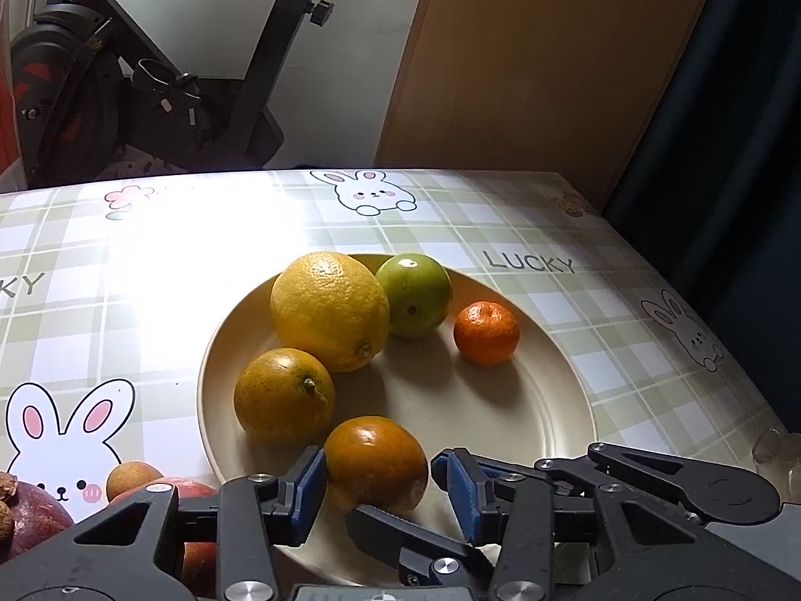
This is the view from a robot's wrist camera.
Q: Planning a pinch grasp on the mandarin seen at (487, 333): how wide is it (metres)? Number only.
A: 0.038
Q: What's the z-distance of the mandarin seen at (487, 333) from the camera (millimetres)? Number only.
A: 244
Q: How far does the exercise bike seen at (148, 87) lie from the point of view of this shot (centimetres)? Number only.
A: 60.5
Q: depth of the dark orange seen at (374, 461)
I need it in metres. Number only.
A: 0.142
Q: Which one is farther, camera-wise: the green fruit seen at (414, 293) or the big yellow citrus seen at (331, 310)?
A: green fruit
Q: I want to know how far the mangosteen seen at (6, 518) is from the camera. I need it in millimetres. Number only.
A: 101
